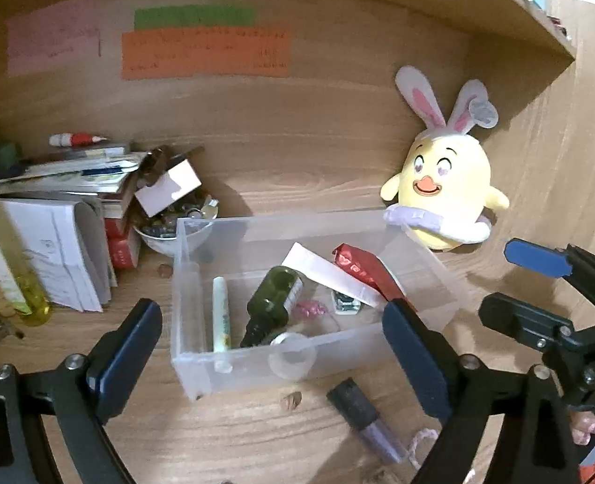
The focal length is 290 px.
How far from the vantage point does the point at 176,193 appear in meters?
0.296

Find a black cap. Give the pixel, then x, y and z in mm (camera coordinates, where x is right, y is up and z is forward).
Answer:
(367, 419), at (57, -138, 191)

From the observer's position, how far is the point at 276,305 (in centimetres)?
25.5

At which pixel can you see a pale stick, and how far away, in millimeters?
(221, 313), 266 millimeters

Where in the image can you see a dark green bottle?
[273,301]

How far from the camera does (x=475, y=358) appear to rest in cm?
7.2

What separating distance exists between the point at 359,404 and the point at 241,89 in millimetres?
360

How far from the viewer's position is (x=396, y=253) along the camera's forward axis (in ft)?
1.154

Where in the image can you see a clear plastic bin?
(189, 369)

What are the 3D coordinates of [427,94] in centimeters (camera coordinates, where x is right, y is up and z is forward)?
(19.9, 21.4, 35.9)

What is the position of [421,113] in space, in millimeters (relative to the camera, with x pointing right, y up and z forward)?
(197, 194, 386)

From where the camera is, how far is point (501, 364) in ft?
0.840

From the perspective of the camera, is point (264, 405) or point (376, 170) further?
point (376, 170)

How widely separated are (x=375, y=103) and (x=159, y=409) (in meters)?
0.459

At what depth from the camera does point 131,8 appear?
20.7 cm

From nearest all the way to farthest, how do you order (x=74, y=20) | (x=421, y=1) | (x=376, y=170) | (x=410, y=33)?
(x=74, y=20)
(x=421, y=1)
(x=410, y=33)
(x=376, y=170)

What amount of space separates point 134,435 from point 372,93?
0.491 meters

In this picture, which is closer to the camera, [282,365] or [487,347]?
[282,365]

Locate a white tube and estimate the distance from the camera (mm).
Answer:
[329,276], 311 mm

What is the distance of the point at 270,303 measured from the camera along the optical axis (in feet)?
0.835

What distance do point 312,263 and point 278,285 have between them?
0.198 feet

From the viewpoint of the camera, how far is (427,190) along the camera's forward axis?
1.213 ft
